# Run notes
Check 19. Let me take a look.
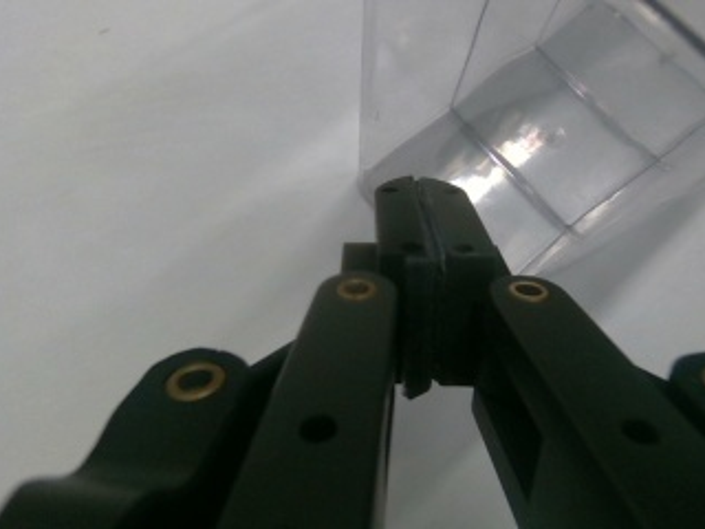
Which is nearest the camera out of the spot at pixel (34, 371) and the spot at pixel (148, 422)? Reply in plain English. It looks like the spot at pixel (148, 422) is nearer.
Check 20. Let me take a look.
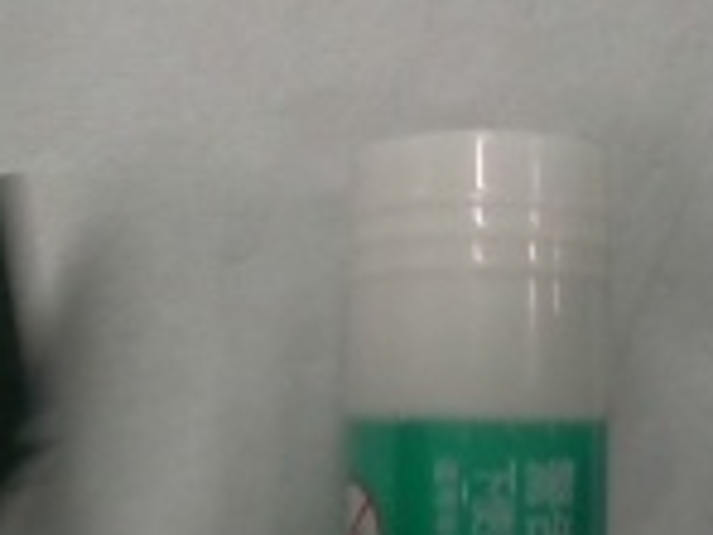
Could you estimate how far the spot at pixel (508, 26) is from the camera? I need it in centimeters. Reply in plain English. Looks like 12.1 centimetres.
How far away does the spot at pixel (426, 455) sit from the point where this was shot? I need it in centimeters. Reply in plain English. Roughly 8.9 centimetres.
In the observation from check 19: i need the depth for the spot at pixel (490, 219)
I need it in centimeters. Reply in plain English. The camera is 14.4 centimetres from the spot at pixel (490, 219).
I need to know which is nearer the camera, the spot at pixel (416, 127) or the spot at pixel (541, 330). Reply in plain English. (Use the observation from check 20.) The nearer one is the spot at pixel (541, 330).
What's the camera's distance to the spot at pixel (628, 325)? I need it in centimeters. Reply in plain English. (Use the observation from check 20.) Roughly 11.8 centimetres.
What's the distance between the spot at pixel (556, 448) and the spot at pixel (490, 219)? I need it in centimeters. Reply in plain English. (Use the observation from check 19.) Approximately 9.5 centimetres.
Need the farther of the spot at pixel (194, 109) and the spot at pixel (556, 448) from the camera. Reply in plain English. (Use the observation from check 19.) Looks like the spot at pixel (194, 109).
